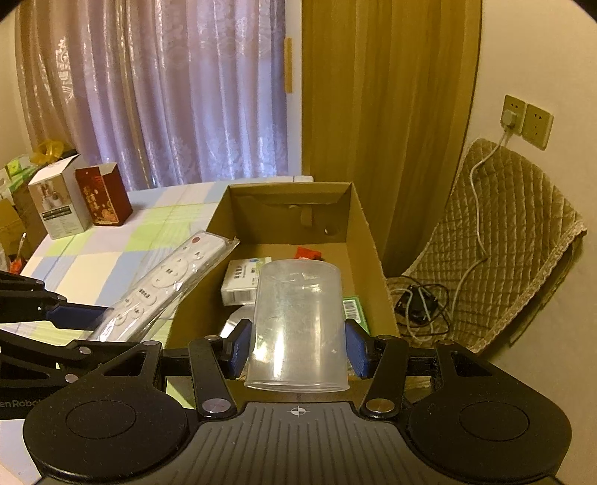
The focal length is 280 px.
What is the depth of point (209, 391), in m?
0.062
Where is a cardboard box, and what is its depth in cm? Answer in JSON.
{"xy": [272, 219], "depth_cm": 49.1}
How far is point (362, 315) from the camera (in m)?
0.330
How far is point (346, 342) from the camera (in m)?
0.126
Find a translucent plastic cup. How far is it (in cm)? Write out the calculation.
Location: (297, 339)
Opposite edges: (253, 325), (343, 325)
Size in the image = 343 - 253 = 90 px
Real size ≈ 4.3 cm
Depth = focal length × real size / size in the image = 280 × 4.3 / 90 = 13.4 cm
